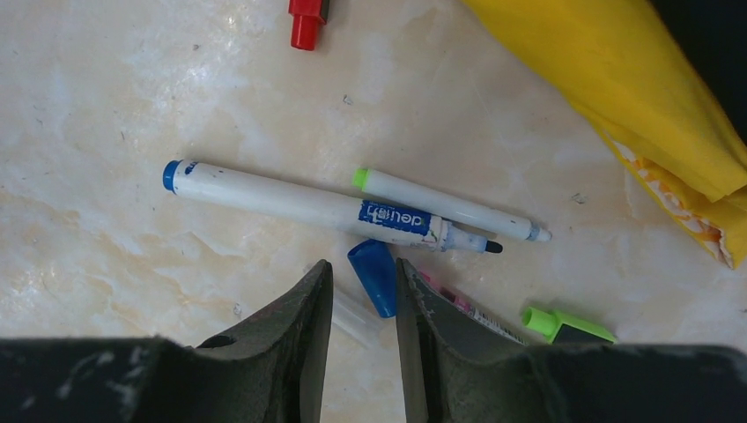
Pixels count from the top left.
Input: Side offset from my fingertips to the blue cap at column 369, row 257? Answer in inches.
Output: right 0.1 inches
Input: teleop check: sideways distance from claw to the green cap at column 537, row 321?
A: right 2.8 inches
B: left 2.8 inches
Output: A: right 2.8 inches
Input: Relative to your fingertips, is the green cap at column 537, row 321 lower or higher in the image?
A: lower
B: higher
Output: A: lower
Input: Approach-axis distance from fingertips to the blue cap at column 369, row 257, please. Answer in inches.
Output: 0.2 inches
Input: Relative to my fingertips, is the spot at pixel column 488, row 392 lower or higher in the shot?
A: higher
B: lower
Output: B: lower
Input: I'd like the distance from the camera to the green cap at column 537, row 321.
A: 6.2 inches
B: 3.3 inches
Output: A: 6.2 inches
